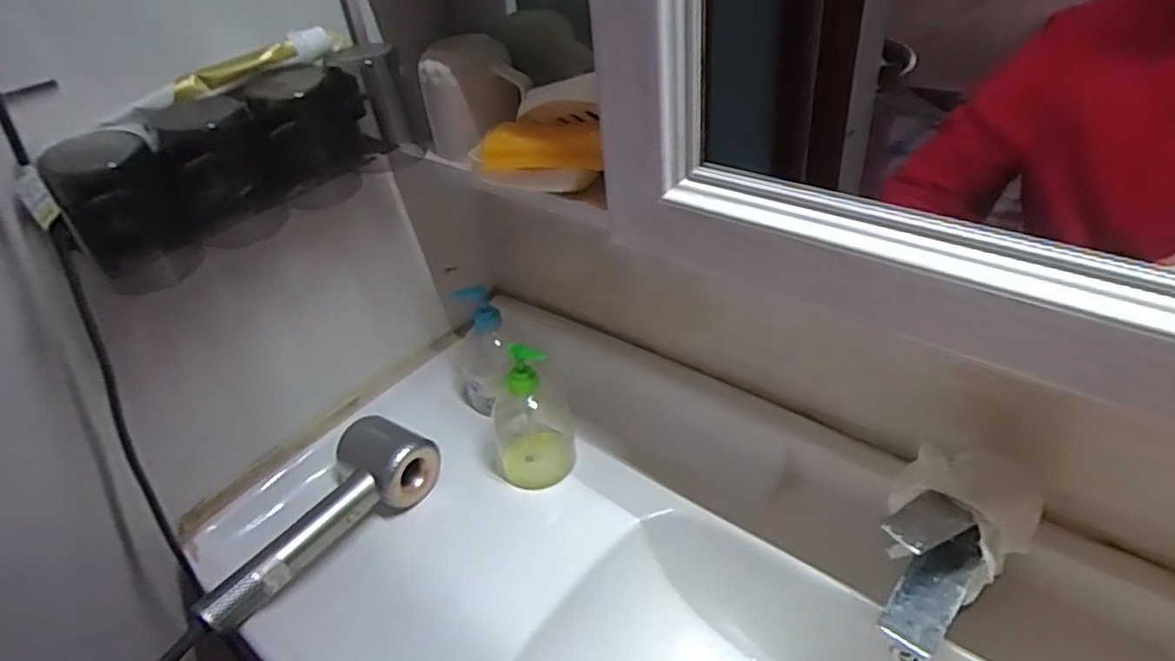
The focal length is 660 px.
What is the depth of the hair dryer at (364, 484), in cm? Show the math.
Edge pixels: (416, 432), (218, 632)
Physical size ~ 28.2 cm
Size in pixels = sqrt((416 - 218)**2 + (632 - 432)**2) = 281 px
Distance from the camera = focal length * physical size / size in pixels = 660 * 28.2 / 281 = 66.2 cm
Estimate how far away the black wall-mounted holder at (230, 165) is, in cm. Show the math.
Edge pixels: (59, 210), (365, 108)
Physical size ~ 26.4 cm
Size in pixels = sqrt((365 - 59)**2 + (210 - 108)**2) = 323 px
Distance from the camera = focal length * physical size / size in pixels = 660 * 26.4 / 323 = 53.9 cm
